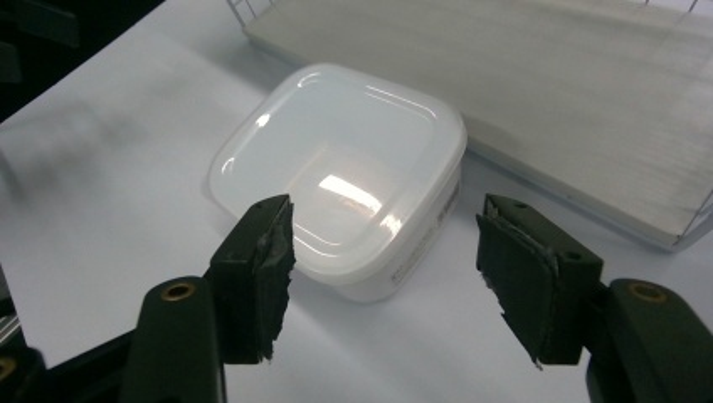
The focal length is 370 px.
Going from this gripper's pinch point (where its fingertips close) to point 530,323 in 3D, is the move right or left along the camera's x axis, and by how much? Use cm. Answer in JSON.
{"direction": "right", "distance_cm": 2.9}

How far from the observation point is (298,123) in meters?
0.210

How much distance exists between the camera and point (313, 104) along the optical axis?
214mm

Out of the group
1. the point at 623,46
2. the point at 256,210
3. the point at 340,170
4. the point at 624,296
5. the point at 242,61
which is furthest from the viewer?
the point at 242,61

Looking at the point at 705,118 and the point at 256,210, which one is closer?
the point at 256,210

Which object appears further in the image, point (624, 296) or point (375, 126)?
point (375, 126)

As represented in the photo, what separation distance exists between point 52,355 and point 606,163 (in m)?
0.382

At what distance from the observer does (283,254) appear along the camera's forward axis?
8.7cm

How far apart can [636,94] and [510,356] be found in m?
0.172

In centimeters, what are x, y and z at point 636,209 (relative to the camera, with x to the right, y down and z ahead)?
(14.4, 0.4, 18.6)

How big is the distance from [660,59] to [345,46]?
0.728 feet

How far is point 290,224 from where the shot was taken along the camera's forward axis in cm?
9.6

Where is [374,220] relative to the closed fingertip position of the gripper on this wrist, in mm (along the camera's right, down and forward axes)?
(-1, 2, 54)

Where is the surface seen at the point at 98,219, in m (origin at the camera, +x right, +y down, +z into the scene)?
(-0.222, 0.016, 0.314)

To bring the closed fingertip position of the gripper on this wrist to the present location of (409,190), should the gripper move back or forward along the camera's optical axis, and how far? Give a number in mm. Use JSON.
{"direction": "forward", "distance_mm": 56}

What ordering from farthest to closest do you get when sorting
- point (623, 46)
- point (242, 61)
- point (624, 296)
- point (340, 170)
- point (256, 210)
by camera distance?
point (242, 61), point (623, 46), point (340, 170), point (256, 210), point (624, 296)

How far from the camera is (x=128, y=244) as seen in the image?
0.291 meters

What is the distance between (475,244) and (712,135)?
0.446 feet

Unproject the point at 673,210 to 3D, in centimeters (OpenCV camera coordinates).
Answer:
(15.9, 0.5, 18.1)

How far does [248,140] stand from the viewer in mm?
215

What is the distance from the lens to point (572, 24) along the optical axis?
0.257 metres

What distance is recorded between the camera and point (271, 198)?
0.097 meters

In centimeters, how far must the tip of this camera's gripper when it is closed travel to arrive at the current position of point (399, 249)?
5.6

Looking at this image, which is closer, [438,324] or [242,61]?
[438,324]

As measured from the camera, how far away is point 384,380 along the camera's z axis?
0.194 meters

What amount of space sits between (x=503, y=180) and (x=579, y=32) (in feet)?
0.402

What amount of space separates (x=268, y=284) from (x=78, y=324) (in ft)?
0.901
